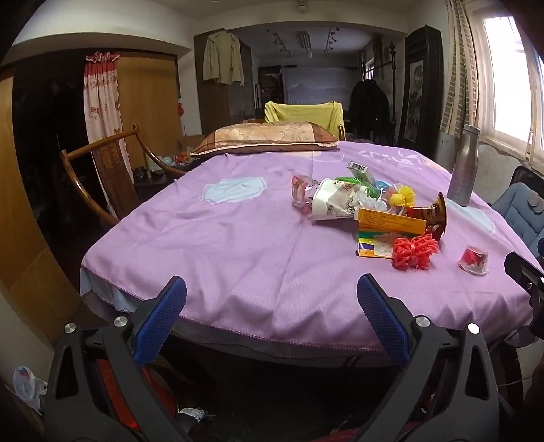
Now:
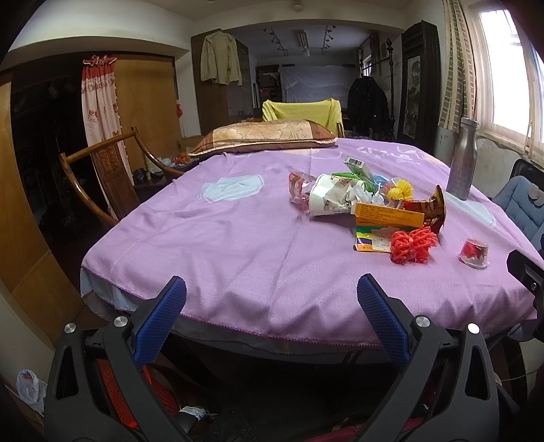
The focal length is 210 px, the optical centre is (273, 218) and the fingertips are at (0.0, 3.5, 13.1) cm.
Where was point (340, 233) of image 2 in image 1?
[343, 238]
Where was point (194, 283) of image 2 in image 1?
[196, 286]
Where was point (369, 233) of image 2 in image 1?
[371, 238]
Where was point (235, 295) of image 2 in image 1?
[239, 299]
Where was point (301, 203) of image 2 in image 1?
[304, 206]
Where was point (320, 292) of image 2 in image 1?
[323, 297]
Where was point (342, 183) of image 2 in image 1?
[345, 187]
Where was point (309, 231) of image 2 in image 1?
[312, 236]
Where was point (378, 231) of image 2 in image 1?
[381, 236]
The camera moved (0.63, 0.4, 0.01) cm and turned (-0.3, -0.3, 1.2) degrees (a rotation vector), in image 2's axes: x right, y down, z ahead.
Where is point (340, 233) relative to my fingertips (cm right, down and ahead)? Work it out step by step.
Same point in image 1: (343, 238)
Lens distortion: small
Corrected for the turn = (343, 238) rotated by (0.3, 0.3, -1.2) degrees = (345, 235)
Shift in x = 345 - 340 = 5 px, too small to triangulate
Depth ≈ 29.8 cm
Right of the camera ≈ 10.0 cm
Down from the camera ≈ 2.2 cm
From the fingertips = (right, down, depth) - fingertips = (10.0, 2.2, 29.8) - (0.0, 3.5, 13.1) = (10.0, -1.3, 16.7) cm
Between the fingers? no
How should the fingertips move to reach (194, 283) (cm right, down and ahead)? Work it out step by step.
Same point in image 1: (196, 286)
Lens distortion: small
Corrected for the turn = (196, 286) rotated by (0.3, 0.3, -1.2) degrees = (199, 286)
Shift in x = 199 - 194 = 5 px, too small to triangulate
Depth ≈ 22.0 cm
Right of the camera ≈ -9.0 cm
Down from the camera ≈ 7.4 cm
From the fingertips = (right, down, depth) - fingertips = (-9.0, 7.4, 22.0) - (0.0, 3.5, 13.1) = (-9.0, 3.9, 8.9) cm
Between the fingers? no
